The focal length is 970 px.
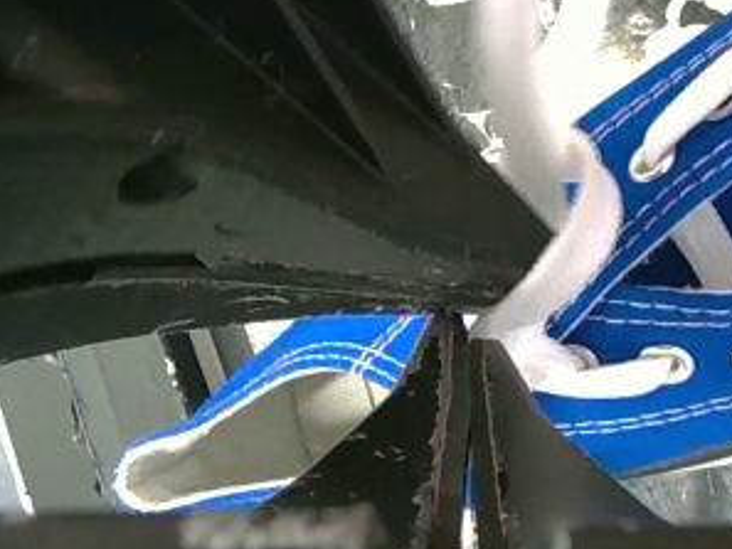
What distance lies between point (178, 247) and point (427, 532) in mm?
44

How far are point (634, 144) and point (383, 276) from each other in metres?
0.065

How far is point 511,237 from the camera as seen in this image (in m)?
0.137

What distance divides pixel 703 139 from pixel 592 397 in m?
0.050

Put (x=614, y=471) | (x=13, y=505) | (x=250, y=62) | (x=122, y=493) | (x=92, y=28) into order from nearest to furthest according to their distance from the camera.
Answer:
(x=92, y=28), (x=250, y=62), (x=614, y=471), (x=122, y=493), (x=13, y=505)

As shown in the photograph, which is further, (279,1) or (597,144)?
(597,144)

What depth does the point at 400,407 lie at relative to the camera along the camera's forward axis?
0.111m

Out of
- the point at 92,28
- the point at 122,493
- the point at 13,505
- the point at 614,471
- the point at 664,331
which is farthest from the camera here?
the point at 13,505

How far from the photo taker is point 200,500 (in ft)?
0.754

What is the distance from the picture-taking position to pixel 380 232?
0.388 feet

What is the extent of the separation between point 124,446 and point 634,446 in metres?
0.242

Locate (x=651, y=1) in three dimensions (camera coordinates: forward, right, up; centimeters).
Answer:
(21.6, 6.6, 6.4)

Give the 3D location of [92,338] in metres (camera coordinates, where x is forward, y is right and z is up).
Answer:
(0.115, -0.031, -0.007)

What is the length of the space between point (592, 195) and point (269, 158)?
0.062 m

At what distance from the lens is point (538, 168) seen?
146 mm

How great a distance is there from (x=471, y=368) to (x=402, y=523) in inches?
1.94

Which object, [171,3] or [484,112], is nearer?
[171,3]

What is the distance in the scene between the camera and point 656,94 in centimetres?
17.1

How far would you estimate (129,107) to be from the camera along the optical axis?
85 mm

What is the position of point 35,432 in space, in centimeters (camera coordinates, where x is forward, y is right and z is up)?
(42.0, -13.5, -6.5)

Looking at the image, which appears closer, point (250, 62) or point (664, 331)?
point (250, 62)

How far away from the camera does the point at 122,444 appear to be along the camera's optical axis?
0.379 m

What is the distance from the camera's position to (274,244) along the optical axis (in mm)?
112
